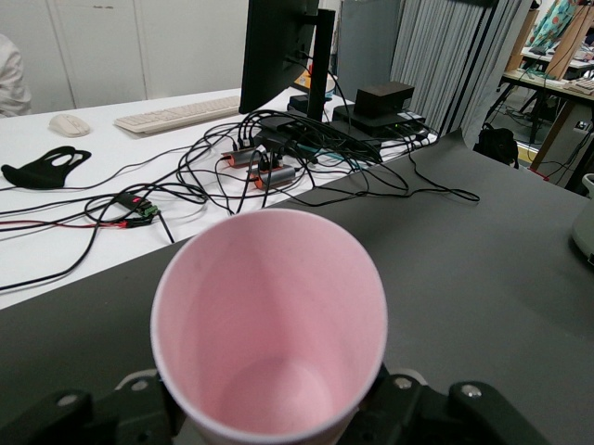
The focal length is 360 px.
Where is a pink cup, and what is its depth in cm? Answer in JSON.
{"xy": [269, 319], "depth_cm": 18.0}
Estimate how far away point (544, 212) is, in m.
0.832
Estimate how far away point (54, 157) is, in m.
0.784
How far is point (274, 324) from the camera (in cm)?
18.2
